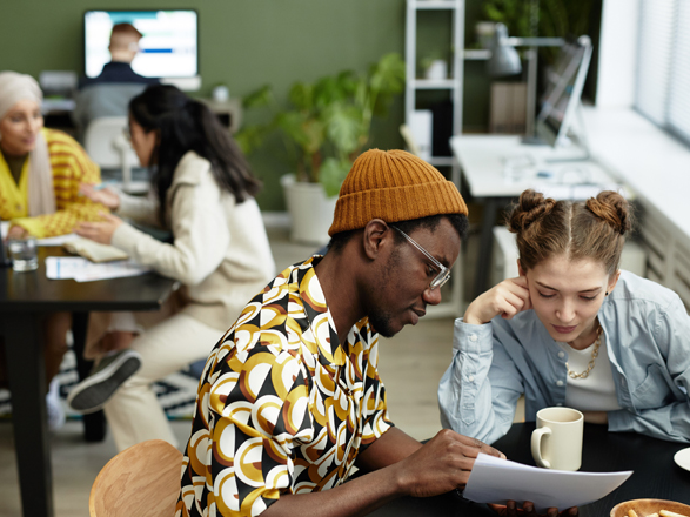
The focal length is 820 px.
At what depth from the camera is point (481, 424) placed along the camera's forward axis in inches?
55.7

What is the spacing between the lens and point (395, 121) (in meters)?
5.61

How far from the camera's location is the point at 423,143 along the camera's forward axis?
5310 millimetres

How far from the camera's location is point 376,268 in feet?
3.91

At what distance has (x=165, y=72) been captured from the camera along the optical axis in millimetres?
5201

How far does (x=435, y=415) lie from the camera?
299 cm

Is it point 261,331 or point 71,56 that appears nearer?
point 261,331

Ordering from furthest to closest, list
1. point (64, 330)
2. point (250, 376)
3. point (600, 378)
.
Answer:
1. point (64, 330)
2. point (600, 378)
3. point (250, 376)

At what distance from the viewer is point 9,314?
211 cm

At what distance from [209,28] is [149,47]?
44 centimetres

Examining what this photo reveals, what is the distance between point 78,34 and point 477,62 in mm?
2653

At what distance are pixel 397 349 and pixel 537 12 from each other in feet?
8.52

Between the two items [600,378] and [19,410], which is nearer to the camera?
[600,378]

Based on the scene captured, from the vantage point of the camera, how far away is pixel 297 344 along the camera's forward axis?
43.9 inches

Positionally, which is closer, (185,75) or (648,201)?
(648,201)

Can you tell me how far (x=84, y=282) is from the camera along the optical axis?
7.31 feet

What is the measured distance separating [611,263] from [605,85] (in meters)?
3.88

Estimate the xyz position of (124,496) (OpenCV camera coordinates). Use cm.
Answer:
(-34, 36, 125)

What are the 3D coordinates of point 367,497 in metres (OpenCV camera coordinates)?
(0.03, 0.32, 1.09)

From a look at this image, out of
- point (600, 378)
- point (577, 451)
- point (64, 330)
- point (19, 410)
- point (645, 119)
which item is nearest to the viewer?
point (577, 451)

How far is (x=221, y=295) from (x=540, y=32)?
11.5 ft

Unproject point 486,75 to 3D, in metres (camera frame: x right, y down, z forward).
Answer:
(0.95, -1.23, 5.55)

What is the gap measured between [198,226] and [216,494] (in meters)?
1.42
